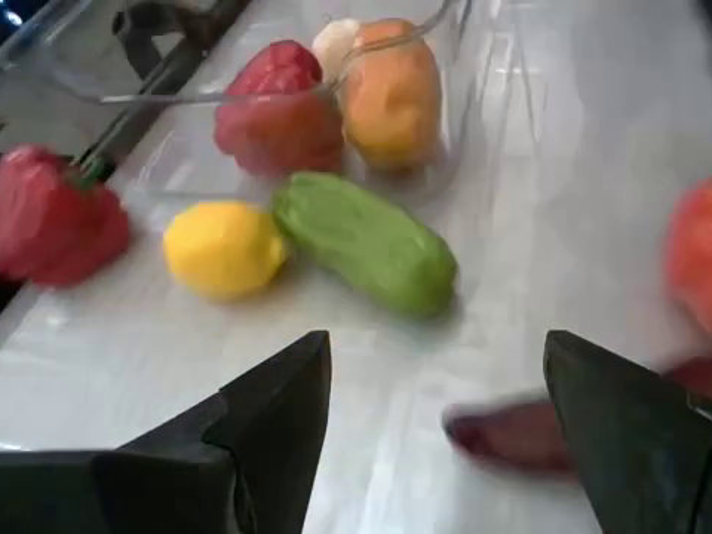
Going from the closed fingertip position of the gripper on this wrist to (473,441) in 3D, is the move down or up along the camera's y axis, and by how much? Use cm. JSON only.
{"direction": "down", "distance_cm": 4.6}

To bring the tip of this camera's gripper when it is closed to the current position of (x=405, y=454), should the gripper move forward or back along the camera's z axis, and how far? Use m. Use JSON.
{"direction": "forward", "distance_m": 0.099}

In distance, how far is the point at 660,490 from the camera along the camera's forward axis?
63mm

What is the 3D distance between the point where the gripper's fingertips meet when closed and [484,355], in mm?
125

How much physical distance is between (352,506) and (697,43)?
36.4 cm

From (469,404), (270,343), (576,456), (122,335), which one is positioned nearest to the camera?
(576,456)

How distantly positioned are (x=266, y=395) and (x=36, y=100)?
3014 mm

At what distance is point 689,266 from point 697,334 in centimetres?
3.9

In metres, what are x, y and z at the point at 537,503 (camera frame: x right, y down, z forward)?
(0.072, 0.093, 0.182)

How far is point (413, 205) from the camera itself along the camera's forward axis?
289 millimetres

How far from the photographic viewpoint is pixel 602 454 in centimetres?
7.8

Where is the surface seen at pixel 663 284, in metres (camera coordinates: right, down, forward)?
(0.149, 0.008, 0.220)

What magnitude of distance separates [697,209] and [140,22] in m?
0.45

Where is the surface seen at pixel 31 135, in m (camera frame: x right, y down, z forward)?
(-1.474, -0.600, 2.302)

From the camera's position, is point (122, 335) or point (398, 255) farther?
point (122, 335)

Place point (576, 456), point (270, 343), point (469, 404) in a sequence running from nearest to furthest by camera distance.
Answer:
1. point (576, 456)
2. point (469, 404)
3. point (270, 343)

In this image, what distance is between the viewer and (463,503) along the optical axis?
0.19 metres

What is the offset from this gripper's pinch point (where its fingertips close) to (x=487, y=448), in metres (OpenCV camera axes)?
(0.030, 0.048, 0.067)

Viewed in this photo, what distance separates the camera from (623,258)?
23.3 cm

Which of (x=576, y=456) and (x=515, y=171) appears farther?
(x=515, y=171)

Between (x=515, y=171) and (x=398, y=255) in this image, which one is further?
(x=515, y=171)

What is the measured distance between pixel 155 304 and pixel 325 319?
0.11 m

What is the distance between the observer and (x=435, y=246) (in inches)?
8.67

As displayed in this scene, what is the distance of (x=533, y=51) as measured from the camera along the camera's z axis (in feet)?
1.15

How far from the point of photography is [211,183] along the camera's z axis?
0.35m

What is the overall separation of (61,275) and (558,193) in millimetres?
302

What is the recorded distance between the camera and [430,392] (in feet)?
0.72
